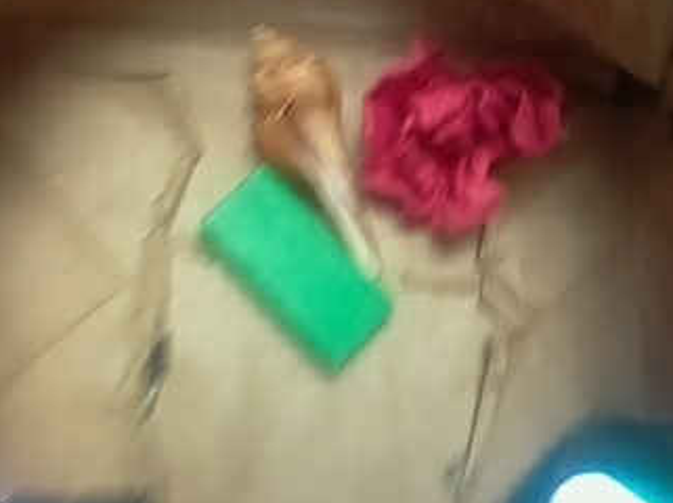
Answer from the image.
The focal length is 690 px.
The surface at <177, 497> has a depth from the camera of 20.9 cm.
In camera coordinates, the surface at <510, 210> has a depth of 24.0 cm.
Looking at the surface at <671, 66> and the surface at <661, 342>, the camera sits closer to the surface at <671, 66>.
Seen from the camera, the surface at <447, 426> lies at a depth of 22.4 cm.
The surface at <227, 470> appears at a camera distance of 21.2 cm.
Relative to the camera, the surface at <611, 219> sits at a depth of 24.3 cm.
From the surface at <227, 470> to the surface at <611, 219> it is 15.2 cm.
